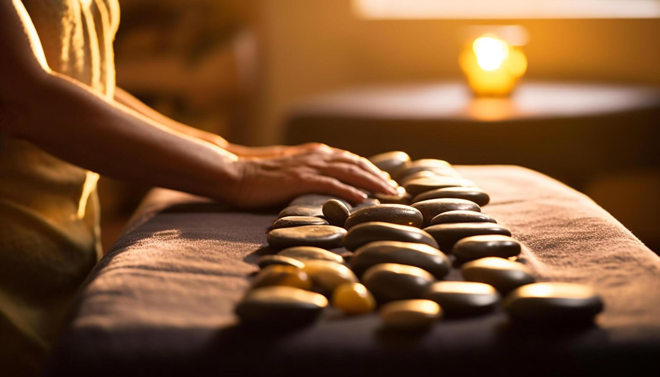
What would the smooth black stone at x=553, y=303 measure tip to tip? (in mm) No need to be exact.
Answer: around 85 millimetres
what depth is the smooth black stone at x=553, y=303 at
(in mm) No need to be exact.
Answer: around 904 millimetres
